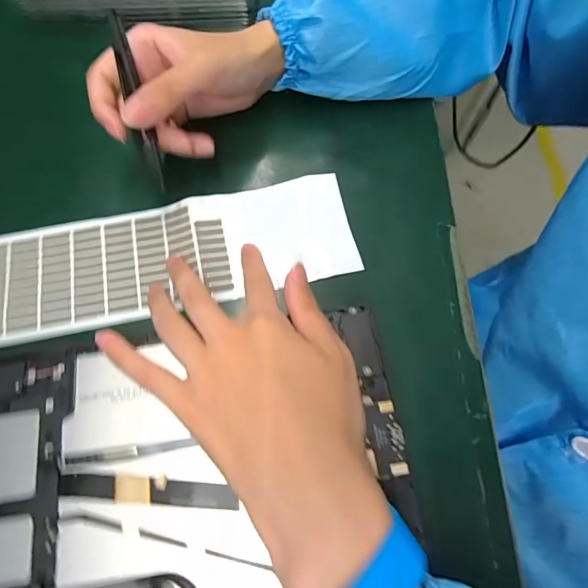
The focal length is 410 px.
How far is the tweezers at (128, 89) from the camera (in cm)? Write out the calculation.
Edge pixels: (111, 11), (163, 193)
Real size across the line of sight ~ 12.0 cm
Apparent size = sqrt((163 - 111)**2 + (193 - 11)**2) = 189 px
Distance from the camera = focal length * real size / apparent size = 410 * 12.0 / 189 = 26.0 cm
